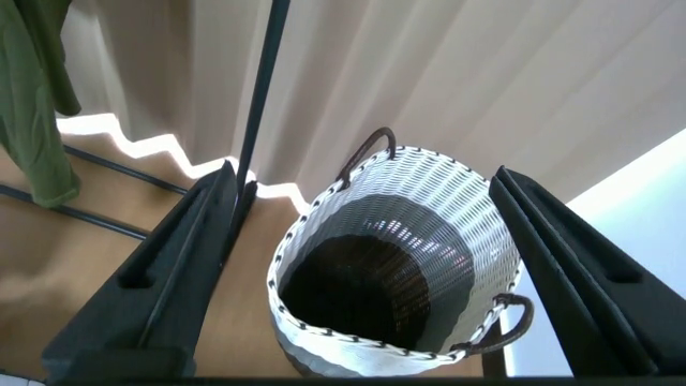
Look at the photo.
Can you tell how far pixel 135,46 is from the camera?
Roughly 74.0 cm.
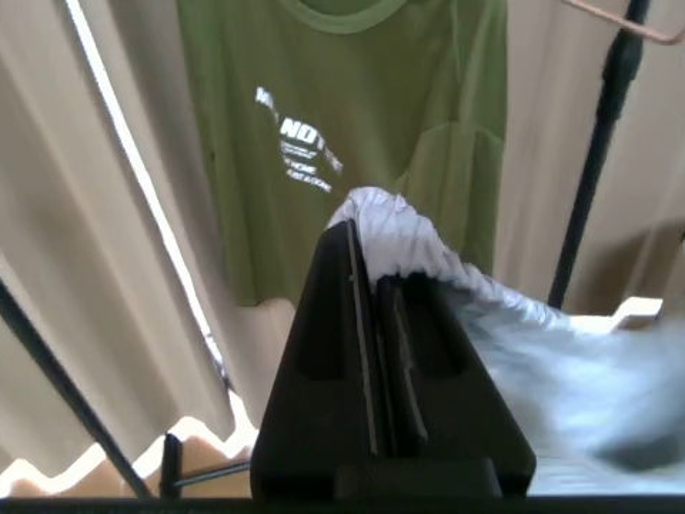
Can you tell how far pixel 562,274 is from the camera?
Roughly 69.1 cm.
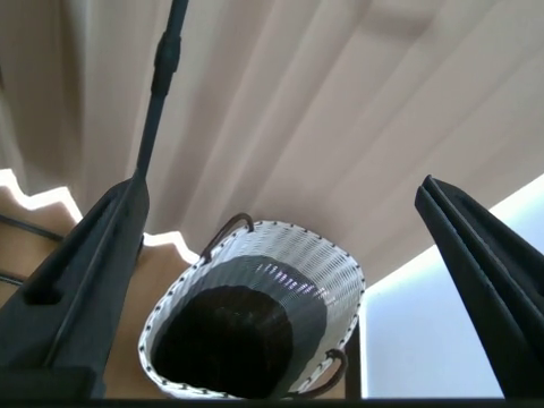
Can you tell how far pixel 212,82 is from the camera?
Roughly 78.0 cm.
